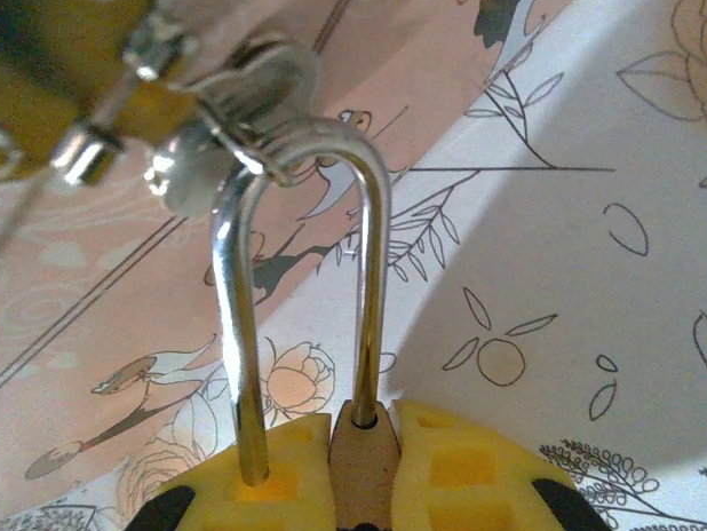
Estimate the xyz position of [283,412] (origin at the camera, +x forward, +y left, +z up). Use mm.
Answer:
(108, 17, -36)

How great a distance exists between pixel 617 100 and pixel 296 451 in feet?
0.28

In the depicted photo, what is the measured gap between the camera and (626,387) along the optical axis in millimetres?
80

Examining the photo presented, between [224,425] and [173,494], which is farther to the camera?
[224,425]

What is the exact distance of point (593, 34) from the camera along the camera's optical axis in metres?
0.08

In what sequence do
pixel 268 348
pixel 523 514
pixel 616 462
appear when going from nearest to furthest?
pixel 523 514, pixel 616 462, pixel 268 348

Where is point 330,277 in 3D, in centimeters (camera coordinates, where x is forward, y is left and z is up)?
(10.4, 0.5, -0.3)

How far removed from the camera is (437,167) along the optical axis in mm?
95

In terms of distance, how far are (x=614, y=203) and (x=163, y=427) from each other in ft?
0.40

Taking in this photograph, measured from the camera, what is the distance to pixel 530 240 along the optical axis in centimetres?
8.7

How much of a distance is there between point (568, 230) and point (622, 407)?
34 mm

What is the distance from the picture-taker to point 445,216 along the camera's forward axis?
0.09m

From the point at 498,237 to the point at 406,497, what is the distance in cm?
5.2

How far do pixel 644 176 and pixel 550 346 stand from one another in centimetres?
3.5

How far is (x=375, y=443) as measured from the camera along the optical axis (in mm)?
83

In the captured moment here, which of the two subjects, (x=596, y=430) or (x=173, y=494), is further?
(x=596, y=430)

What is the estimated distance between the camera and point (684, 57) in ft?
0.26

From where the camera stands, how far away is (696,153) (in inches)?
3.03

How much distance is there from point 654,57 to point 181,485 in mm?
106

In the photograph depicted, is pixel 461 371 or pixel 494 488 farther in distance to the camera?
pixel 461 371

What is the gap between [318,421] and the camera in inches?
3.30

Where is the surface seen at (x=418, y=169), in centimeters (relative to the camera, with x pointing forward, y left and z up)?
(9.7, -1.4, 2.1)

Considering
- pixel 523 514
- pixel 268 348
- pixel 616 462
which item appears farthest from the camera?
pixel 268 348
